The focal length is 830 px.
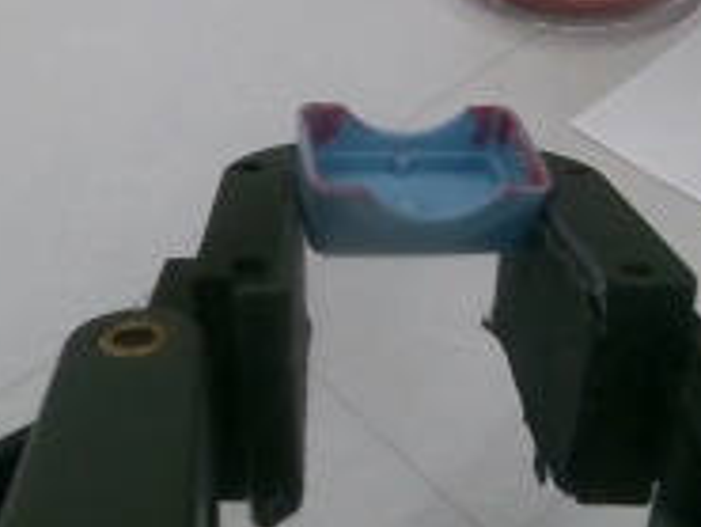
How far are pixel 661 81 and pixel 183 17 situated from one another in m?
0.138

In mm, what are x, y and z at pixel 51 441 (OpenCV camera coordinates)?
(-24, 14, 64)

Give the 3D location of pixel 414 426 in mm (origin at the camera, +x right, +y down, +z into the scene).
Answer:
(12, 32, 160)

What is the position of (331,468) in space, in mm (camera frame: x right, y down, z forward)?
(-4, 39, 155)

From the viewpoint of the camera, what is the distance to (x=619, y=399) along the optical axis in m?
0.086

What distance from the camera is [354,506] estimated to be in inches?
5.91

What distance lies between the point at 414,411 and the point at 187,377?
9.6cm

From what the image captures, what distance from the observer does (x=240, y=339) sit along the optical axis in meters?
0.082

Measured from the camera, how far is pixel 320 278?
0.184 m

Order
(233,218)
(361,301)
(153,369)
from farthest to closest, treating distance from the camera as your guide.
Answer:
(361,301), (233,218), (153,369)

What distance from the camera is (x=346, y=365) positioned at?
0.555 feet

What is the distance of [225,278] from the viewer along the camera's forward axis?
0.270ft

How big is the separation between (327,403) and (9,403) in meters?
0.065

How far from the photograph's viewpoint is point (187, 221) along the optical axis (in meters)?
0.196

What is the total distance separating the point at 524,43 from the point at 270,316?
0.174m

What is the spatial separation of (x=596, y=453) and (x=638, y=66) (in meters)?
0.163

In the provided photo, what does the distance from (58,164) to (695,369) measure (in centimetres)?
17.4

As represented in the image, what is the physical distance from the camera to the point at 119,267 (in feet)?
0.620

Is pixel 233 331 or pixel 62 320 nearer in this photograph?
pixel 233 331

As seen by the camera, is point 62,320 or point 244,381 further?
point 62,320

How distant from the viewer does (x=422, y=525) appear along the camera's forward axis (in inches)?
5.80

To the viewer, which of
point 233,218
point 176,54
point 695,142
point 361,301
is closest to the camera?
point 233,218

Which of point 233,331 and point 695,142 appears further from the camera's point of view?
point 695,142
